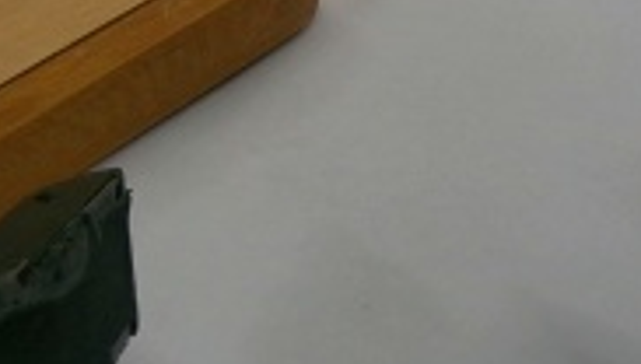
Say the depth of the surface at (551,320). (Unit: inches) Tell me briefly.
Close to 4.9 in.
Is the surface at (313,99) nearer the camera than the surface at (331,295) is?
No.
Is the surface at (579,250) more distant from the camera than 6.5 in?
No.
Can you tell how far the surface at (201,22) is from the camera, in inches? Tell me briefly.
Estimated at 5.5 in.
Measure the surface at (313,99) to the surface at (544,155), straight line. (Unit: inches) Tell me briefly.
About 1.8 in.
